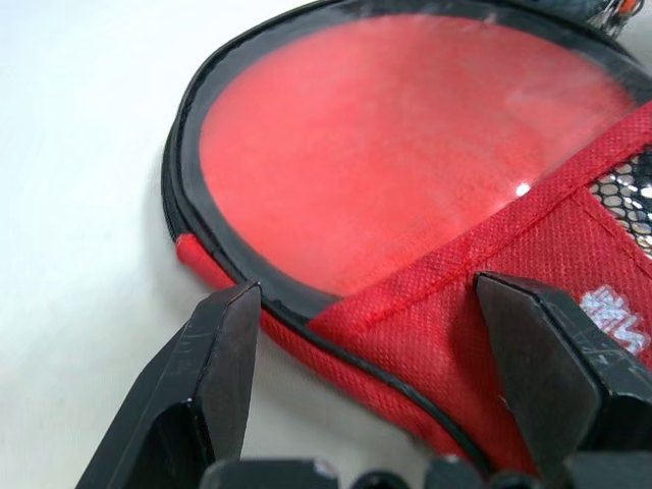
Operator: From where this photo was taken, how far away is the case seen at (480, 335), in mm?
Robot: approx. 101mm
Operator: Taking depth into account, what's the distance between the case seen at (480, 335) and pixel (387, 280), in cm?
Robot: approx. 2.7cm
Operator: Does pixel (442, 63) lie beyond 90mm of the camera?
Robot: yes
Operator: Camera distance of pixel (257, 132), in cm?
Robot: approx. 15.7cm
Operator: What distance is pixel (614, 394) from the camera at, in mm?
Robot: approx. 59mm
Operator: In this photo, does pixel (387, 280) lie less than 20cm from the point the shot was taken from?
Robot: yes
